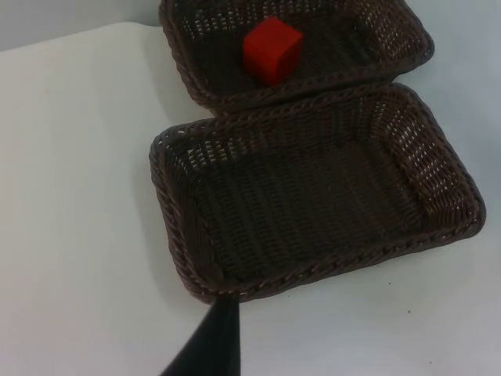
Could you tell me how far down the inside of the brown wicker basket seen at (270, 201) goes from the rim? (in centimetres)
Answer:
5.2 centimeters
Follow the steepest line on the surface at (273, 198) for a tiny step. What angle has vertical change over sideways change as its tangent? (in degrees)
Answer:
1 degree
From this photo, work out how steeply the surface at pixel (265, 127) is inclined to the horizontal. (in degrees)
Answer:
72 degrees
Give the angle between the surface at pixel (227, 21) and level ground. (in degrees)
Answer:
73 degrees
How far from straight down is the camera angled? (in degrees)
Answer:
32 degrees
